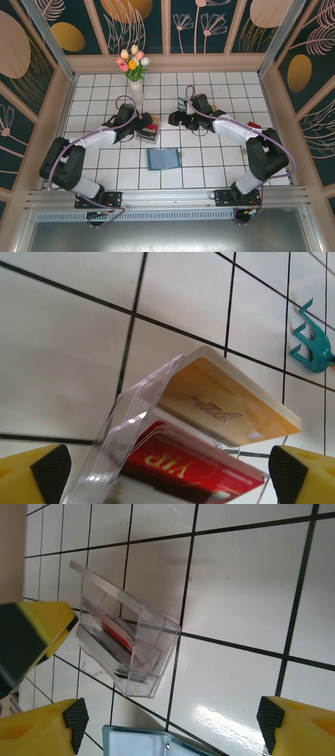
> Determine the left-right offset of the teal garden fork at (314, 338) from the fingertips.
0.202 m right
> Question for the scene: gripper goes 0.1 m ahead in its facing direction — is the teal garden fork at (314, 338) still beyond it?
Yes
